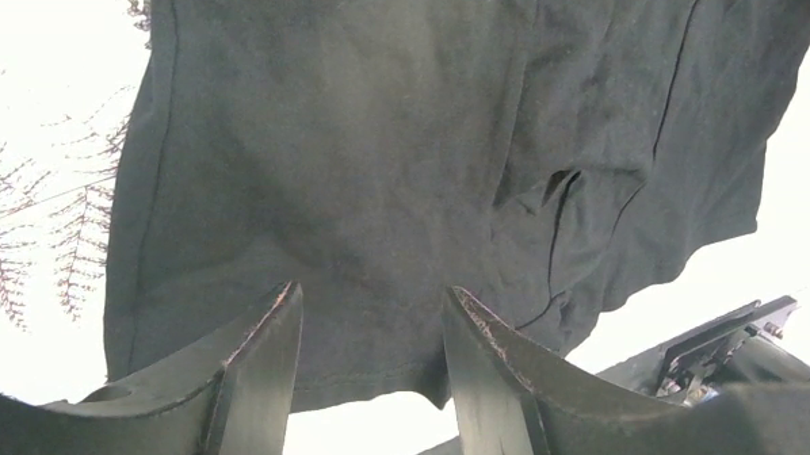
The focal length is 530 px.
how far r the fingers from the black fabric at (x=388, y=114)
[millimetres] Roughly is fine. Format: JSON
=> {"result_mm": 59}
